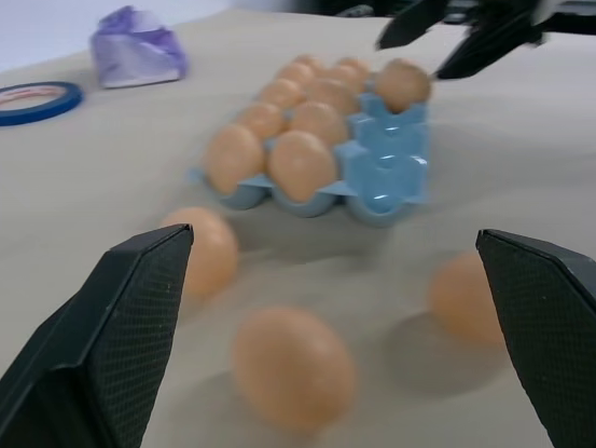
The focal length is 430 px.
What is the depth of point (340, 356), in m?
0.15
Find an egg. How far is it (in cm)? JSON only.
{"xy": [292, 368], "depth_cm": 13.9}
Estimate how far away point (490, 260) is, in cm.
9.8
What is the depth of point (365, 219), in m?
0.25
